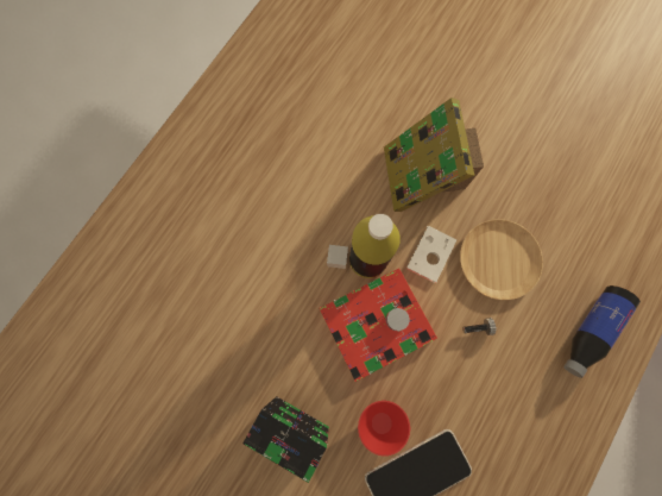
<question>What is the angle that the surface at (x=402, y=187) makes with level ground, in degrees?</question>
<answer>57 deg</answer>
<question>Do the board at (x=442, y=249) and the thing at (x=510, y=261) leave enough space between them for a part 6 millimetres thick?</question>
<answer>yes</answer>
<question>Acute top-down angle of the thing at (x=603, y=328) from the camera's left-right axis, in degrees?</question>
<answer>52 deg</answer>
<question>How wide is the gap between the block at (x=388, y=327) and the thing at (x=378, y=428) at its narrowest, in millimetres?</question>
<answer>42 millimetres</answer>
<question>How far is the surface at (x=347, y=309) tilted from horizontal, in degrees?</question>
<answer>0 deg</answer>
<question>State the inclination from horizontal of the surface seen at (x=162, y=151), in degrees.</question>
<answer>0 deg</answer>
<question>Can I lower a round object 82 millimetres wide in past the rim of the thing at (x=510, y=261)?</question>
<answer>yes</answer>
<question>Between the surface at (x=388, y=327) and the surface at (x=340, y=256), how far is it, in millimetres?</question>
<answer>142 millimetres</answer>
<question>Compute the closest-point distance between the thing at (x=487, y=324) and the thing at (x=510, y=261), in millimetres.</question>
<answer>33 millimetres</answer>
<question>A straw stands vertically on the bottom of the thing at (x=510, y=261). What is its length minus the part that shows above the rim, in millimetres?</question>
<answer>11 millimetres</answer>
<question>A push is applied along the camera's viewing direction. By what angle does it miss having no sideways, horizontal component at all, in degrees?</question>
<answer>14 deg</answer>
